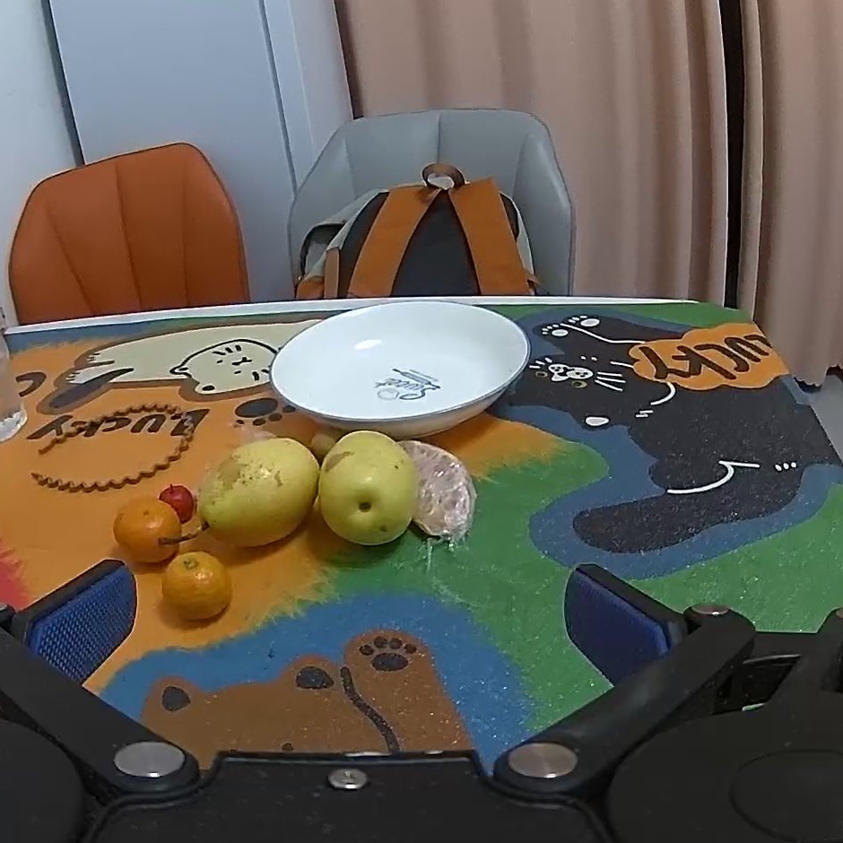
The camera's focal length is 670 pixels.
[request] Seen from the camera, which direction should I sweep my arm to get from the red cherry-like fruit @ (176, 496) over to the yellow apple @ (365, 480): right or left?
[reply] Right
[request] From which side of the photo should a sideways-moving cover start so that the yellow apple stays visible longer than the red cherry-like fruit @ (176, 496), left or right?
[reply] Left
